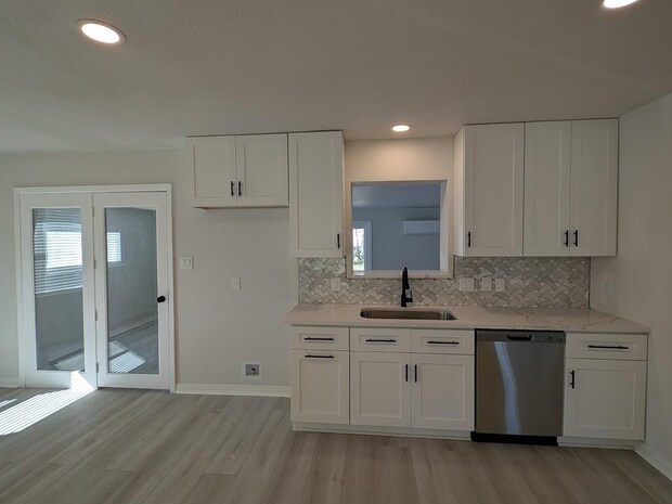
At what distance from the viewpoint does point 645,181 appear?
2.24 m

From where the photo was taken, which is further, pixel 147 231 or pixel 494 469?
pixel 147 231

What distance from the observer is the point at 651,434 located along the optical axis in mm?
2201

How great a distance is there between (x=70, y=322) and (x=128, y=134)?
206 centimetres

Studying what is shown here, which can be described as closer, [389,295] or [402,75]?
[402,75]

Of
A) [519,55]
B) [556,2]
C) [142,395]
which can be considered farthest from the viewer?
[142,395]

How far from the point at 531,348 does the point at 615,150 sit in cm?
164

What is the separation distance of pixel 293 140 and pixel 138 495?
2649 millimetres

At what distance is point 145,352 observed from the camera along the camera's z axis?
11.0 ft

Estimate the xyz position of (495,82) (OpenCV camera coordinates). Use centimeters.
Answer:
(93, -99, 190)

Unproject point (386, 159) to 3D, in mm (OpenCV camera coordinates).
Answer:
(464, -847, 3005)

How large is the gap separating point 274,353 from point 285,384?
1.03 feet

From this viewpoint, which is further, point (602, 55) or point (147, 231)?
point (147, 231)

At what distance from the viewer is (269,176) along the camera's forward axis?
9.15 ft

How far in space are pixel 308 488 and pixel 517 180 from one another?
2632 millimetres

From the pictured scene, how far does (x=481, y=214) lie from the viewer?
263 centimetres

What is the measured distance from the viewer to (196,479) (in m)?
2.10

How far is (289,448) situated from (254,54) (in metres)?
2.54

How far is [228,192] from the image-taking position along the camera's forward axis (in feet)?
9.29

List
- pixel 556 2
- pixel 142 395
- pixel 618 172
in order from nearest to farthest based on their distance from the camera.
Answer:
1. pixel 556 2
2. pixel 618 172
3. pixel 142 395

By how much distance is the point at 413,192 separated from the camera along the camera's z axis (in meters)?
5.84

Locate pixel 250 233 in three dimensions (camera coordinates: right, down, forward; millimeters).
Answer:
(-827, -180, 3193)

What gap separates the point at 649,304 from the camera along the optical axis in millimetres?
2211
